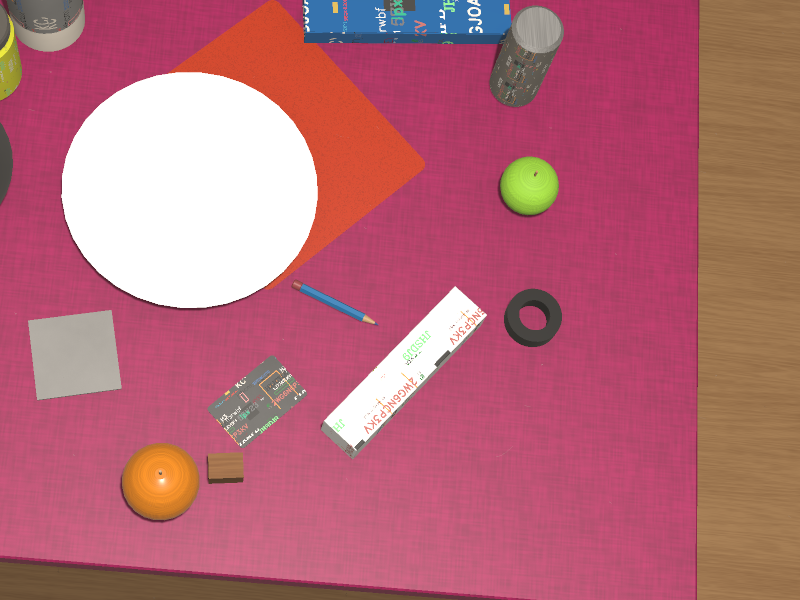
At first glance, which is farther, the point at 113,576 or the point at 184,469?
the point at 113,576

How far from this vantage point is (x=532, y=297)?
166.9cm

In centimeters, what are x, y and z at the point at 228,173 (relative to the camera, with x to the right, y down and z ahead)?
(-17.6, -13.0, 168.6)

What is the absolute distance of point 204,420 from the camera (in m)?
1.606

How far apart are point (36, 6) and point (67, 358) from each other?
13.68 inches

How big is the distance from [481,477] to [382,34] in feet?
1.580

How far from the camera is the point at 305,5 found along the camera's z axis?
173.6cm

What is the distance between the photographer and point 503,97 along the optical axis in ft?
5.705

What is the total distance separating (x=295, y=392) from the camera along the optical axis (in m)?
1.626

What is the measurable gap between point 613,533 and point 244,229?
0.479 m

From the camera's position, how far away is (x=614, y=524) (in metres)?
1.625

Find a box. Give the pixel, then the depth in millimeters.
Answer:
(403, 372), 1607 millimeters

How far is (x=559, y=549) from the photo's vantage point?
1.610 m

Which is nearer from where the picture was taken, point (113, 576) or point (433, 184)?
point (433, 184)

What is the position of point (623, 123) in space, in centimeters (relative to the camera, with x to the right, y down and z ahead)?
(24.0, -19.0, 176.6)

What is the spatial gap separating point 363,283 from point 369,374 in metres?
0.113

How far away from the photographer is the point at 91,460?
1580mm

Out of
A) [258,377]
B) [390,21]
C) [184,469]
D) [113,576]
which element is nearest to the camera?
[184,469]
